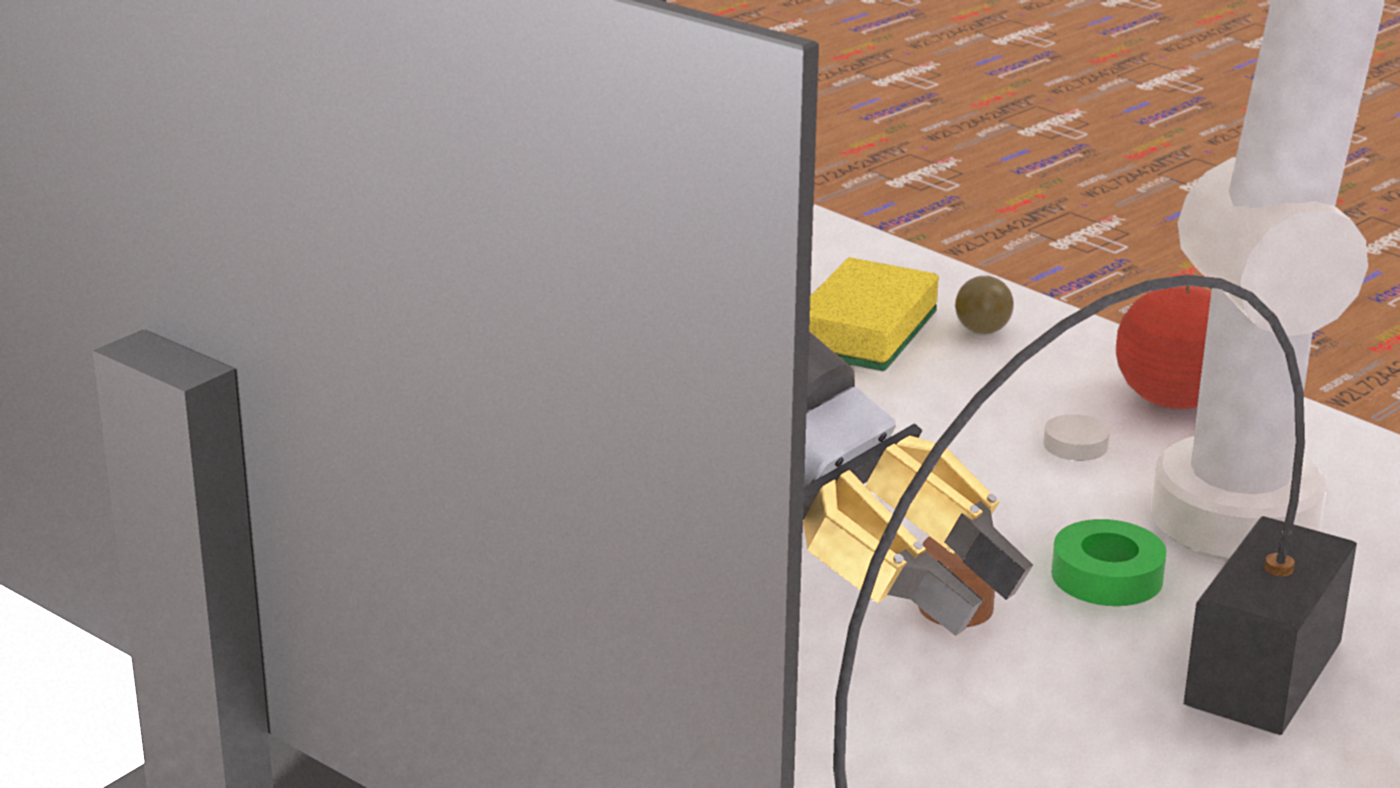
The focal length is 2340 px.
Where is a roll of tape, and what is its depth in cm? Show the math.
Position in the image: (1108, 562)
Opposite edges: (1052, 556), (1164, 568)
Apparent span = √((1164 - 1052)² + (568 - 556)²) = 113 px
Physical span ≈ 6.1 cm
Depth = focal length × physical span / apparent span = 2340 × 6.1 / 113 = 126.3 cm
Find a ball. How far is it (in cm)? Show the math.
Position in the image: (984, 304)
Opposite edges: (955, 304), (1013, 304)
Apparent span = 1013 - 955 = 58 px
Physical span ≈ 3.9 cm
Depth = focal length × physical span / apparent span = 2340 × 3.9 / 58 = 157.3 cm
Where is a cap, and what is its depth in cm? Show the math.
Position in the image: (1076, 437)
Opposite edges: (1044, 434), (1108, 440)
Apparent span = √((1108 - 1044)² + (440 - 434)²) = 64 px
Physical span ≈ 3.9 cm
Depth = focal length × physical span / apparent span = 2340 × 3.9 / 64 = 142.6 cm
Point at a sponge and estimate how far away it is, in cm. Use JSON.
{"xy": [872, 310], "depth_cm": 154.8}
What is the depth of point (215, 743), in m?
0.971
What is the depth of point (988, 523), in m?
1.067
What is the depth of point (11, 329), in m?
1.007
